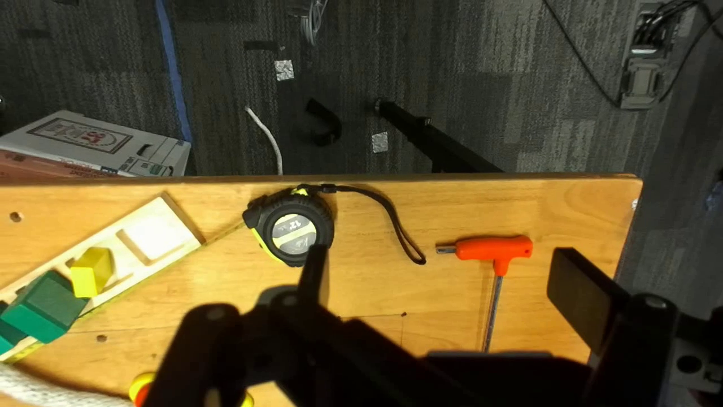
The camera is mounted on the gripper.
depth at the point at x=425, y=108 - 136.1 cm
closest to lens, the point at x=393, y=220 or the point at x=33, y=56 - The point at x=393, y=220
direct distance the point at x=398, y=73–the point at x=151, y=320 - 109.0 cm
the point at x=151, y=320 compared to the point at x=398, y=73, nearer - The point at x=151, y=320
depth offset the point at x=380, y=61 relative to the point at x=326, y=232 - 92.9 cm
